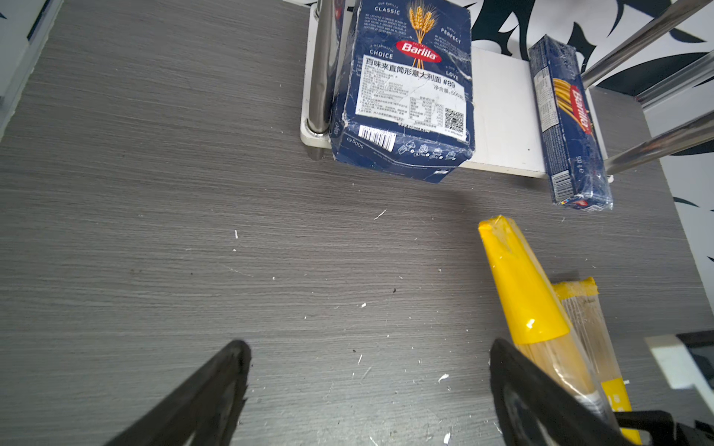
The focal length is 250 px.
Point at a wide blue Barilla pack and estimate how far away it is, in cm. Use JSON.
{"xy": [402, 106], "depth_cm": 24.5}
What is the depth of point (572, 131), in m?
0.359
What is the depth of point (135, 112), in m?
0.310
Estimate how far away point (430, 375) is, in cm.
31.5
